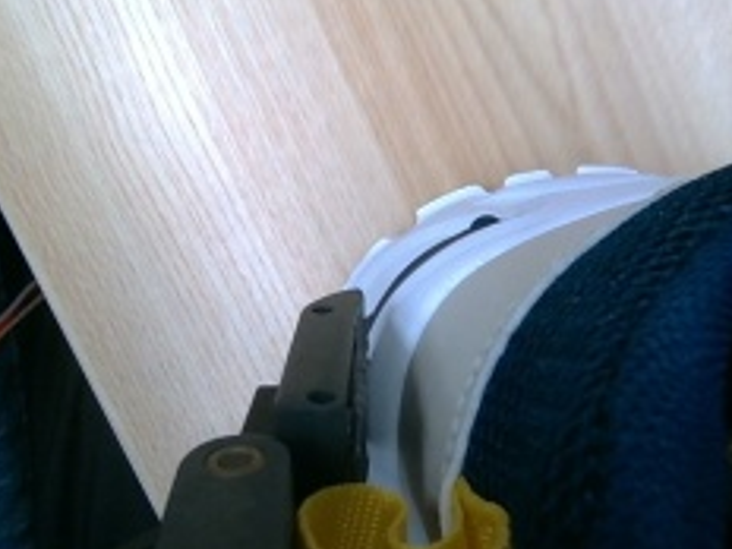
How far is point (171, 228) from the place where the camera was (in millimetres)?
153

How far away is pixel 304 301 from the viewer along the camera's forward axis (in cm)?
15.1

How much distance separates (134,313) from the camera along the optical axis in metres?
0.156

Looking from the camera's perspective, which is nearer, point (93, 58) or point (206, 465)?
point (206, 465)

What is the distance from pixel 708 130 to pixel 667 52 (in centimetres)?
1.8

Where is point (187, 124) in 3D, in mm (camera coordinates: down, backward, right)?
(-32, -152, -38)

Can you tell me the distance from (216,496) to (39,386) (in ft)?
0.636

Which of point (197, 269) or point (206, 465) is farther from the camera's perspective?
point (197, 269)

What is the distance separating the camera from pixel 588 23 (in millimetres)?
141

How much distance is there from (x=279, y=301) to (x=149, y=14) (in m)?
0.068

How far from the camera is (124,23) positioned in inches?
5.97

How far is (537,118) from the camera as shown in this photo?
0.143 m

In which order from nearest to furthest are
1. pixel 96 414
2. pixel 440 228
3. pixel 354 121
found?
1. pixel 440 228
2. pixel 354 121
3. pixel 96 414

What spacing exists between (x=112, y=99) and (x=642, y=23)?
114 mm

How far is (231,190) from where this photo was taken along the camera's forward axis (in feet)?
0.497

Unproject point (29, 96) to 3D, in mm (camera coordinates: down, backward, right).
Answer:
(-39, -155, -74)

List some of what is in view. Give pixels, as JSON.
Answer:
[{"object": "shoe", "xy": [673, 392]}]

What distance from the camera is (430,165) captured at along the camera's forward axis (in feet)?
0.479
